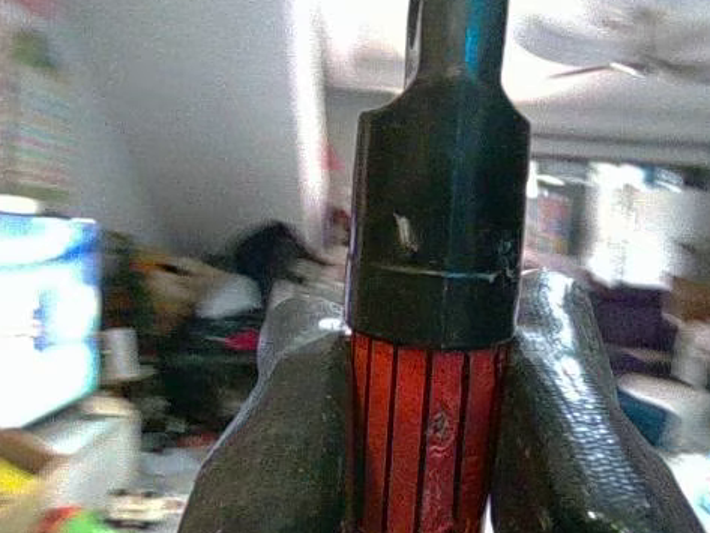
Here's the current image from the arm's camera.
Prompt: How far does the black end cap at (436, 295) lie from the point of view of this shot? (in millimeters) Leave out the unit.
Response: 71

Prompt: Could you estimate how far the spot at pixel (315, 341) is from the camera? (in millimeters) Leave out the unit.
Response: 80

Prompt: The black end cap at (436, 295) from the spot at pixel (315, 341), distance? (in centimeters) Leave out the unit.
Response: 1.8

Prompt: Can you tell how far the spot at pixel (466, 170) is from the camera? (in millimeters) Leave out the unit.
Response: 70

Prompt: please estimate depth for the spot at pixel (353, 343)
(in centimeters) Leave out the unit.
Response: 7.8

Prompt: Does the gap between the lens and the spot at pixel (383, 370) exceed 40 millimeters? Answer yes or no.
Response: Yes.

